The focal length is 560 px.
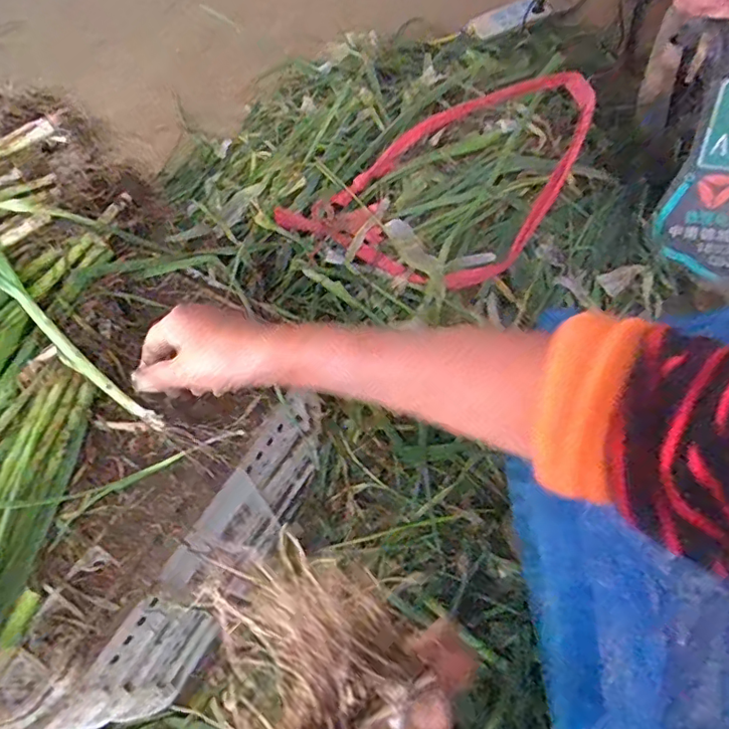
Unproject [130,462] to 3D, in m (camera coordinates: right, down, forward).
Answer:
(-0.206, 0.086, 0.485)

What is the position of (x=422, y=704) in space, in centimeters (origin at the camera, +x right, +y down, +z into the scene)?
(2.3, 13.3, 22.0)

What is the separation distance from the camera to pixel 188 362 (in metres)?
0.38

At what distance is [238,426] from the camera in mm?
497

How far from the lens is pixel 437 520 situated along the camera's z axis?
72.9 centimetres

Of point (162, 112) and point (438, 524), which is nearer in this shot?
point (438, 524)

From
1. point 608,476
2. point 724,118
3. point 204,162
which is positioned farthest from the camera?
point 204,162

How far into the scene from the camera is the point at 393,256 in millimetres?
673

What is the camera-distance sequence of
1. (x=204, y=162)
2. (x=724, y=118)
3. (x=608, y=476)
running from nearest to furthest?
(x=608, y=476), (x=724, y=118), (x=204, y=162)

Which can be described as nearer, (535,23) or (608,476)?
(608,476)

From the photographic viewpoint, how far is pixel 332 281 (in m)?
0.68

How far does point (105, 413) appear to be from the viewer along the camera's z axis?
0.49 m

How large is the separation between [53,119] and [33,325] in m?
0.19

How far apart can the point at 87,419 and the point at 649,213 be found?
69.0 cm

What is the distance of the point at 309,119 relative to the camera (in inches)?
29.55

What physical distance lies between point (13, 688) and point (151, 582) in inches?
4.74

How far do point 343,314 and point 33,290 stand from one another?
340mm

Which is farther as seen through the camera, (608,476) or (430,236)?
(430,236)

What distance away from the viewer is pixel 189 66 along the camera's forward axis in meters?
1.15

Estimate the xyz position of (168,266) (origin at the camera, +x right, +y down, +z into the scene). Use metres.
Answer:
(-0.202, -0.100, 0.571)

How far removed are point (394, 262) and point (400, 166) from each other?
0.13 m

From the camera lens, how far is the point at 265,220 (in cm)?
72.6

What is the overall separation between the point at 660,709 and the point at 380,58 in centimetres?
85.6
